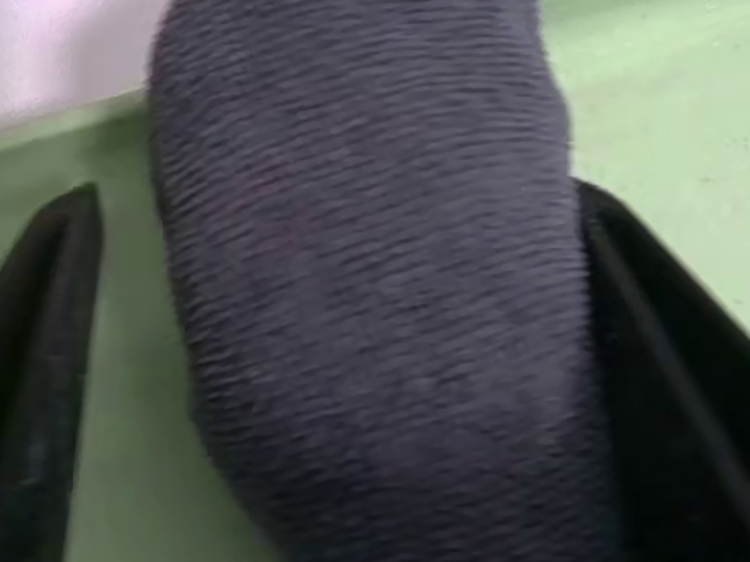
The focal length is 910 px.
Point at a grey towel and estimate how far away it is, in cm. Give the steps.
Pixel: (360, 121)
Edge pixels: (193, 366), (586, 302)
Apparent span = sqrt((586 - 193)^2 + (366 - 302)^2) = 398 px
Actual span: about 4.4 cm
Depth = focal length * actual span / apparent span = 910 * 4.4 / 398 = 10.1 cm
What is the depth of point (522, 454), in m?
0.094
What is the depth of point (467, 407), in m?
0.094
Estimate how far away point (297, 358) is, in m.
0.097
